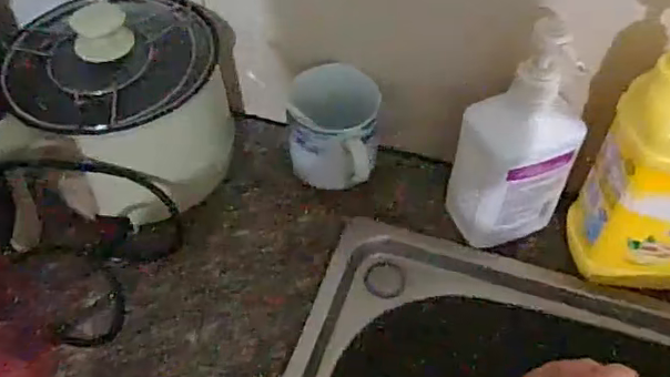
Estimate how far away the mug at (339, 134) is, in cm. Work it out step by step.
Opposite edges: (333, 62), (333, 190)
True size ≈ 10.6 cm
Apparent size = 190 - 62 = 128 px
Focal length ≈ 640 px
Depth = focal length · true size / apparent size = 640 · 10.6 / 128 = 53.0 cm
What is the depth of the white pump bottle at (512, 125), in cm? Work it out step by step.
Opposite edges: (563, 21), (469, 245)
True size ≈ 18.1 cm
Apparent size = √((563 - 469)² + (245 - 21)²) = 243 px
Depth = focal length · true size / apparent size = 640 · 18.1 / 243 = 47.7 cm
